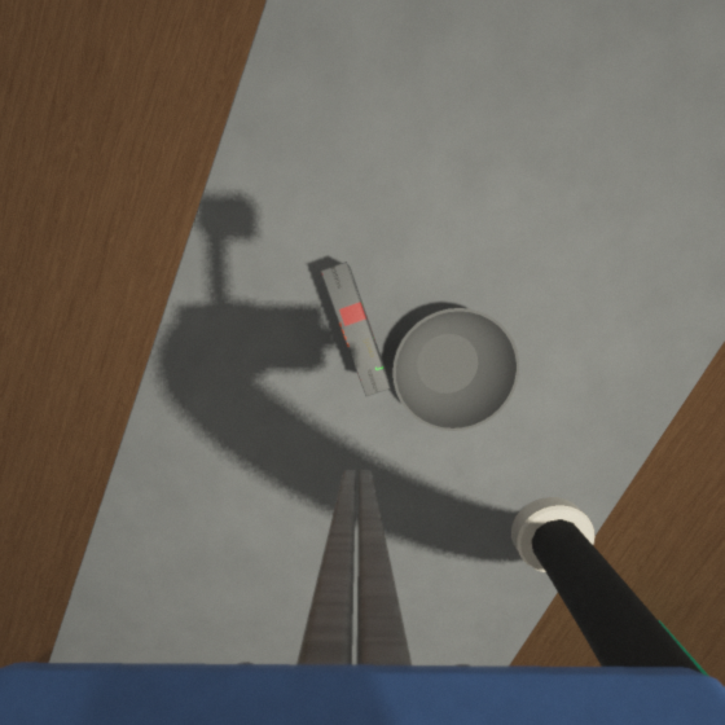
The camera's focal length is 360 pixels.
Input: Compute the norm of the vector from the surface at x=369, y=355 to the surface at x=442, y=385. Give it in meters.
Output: 0.123
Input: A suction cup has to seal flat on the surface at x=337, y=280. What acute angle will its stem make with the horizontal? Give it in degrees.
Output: 90
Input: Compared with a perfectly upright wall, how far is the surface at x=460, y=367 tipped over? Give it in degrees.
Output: 90
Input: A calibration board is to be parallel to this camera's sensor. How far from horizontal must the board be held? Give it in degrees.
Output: 12
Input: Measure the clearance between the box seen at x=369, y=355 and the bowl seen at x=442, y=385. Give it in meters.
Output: 0.006
